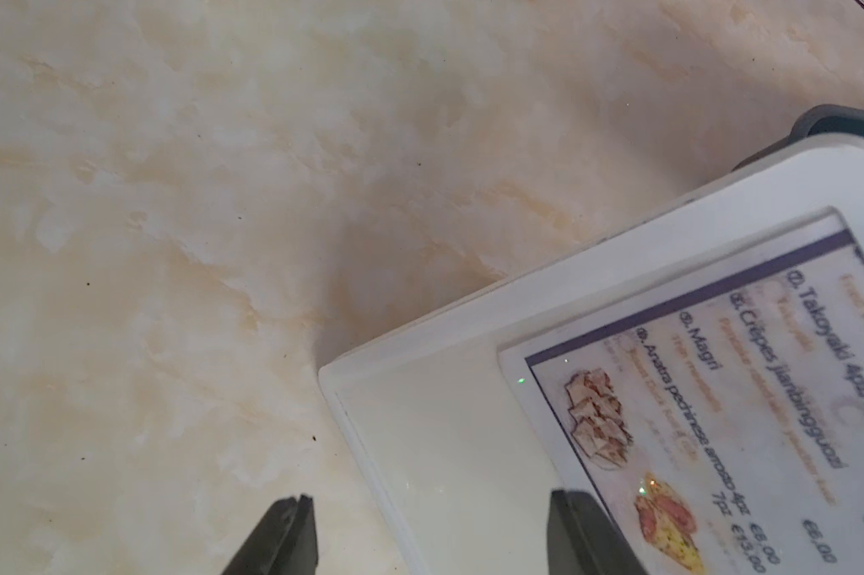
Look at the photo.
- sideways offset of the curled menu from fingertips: right: 72 millimeters
